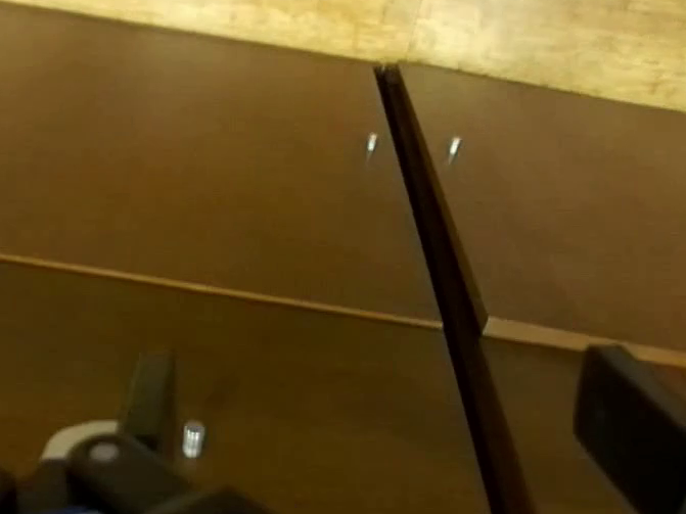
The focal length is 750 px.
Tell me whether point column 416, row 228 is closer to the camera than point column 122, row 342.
no
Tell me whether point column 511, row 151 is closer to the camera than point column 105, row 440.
no
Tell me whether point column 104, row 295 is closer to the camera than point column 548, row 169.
yes
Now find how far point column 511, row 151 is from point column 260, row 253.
0.416m
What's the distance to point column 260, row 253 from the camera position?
0.621m
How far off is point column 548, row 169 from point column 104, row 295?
0.557m
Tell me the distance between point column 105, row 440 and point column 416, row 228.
0.619m
